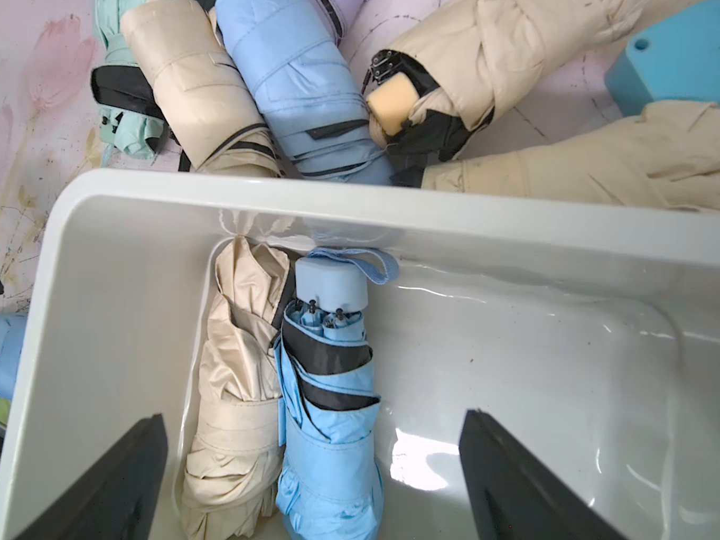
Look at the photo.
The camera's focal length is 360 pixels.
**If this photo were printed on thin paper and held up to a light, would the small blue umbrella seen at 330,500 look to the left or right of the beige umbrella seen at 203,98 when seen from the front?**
Right.

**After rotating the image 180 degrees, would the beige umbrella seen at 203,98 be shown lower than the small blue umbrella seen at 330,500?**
Yes.

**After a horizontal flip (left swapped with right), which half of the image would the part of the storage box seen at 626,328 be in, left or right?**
Left.

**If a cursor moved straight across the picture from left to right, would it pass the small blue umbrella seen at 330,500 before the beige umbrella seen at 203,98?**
No.

